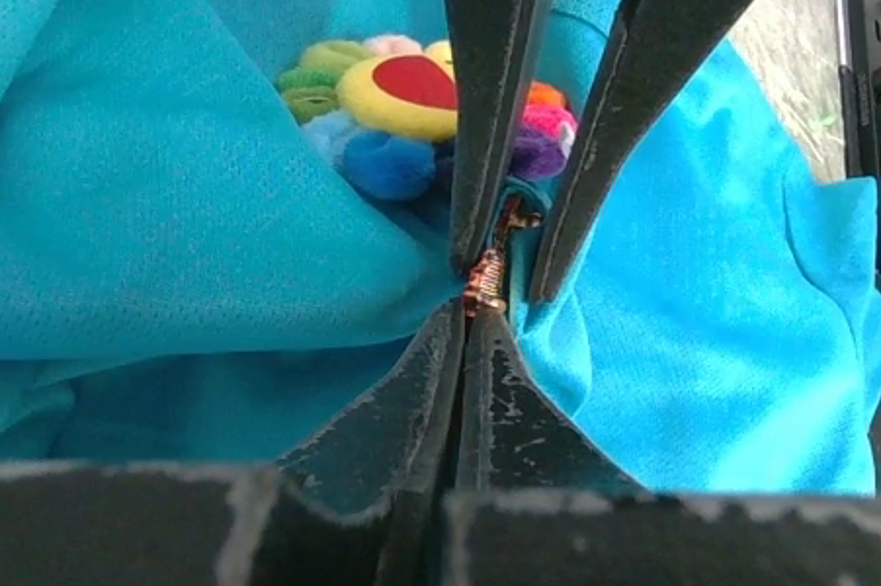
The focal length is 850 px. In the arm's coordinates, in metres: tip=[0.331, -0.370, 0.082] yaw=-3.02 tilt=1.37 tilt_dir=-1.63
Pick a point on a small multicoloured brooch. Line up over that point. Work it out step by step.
Small multicoloured brooch: at (368, 90)
Where the gripper would land: (334, 376)
Offset right in the image: about -0.015 m, ignoring height (the point only appears right of the landing spot because of the viewpoint)
Offset up in the image: about 0.053 m
Image right, in the arm's axes = (cos(yaw), sin(yaw)) = (cos(-3.02), sin(-3.02)) = (-0.993, -0.121)
Image up, in the arm's axes = (-sin(yaw), cos(yaw)) = (0.121, -0.993)
Move = offset right * image right + offset up * image up = -0.015 * (-0.993, -0.121) + 0.053 * (0.121, -0.993) = (0.021, -0.051) m
New position = tip + move = (0.331, -0.370) + (0.021, -0.051) = (0.352, -0.421) m
Distance to move = sqrt(0.021^2 + (-0.051)^2) = 0.055 m
Lined up to begin with (within 0.02 m)? 0.055 >= 0.02, so no
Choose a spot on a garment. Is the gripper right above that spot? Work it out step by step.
Garment: at (36, 252)
Where the gripper would land: (334, 376)
Offset right in the image: about -0.065 m
Offset up in the image: about 0.007 m
Image right, in the arm's axes = (cos(yaw), sin(yaw)) = (cos(-3.02), sin(-3.02)) = (-0.993, -0.121)
Image up, in the arm's axes = (-sin(yaw), cos(yaw)) = (0.121, -0.993)
Move = offset right * image right + offset up * image up = -0.065 * (-0.993, -0.121) + 0.007 * (0.121, -0.993) = (0.065, 0.001) m
New position = tip + move = (0.331, -0.370) + (0.065, 0.001) = (0.396, -0.369) m
Distance to move = sqrt(0.065^2 + 0.001^2) = 0.065 m
Lined up (within 0.02 m)? 0.065 >= 0.02, so no
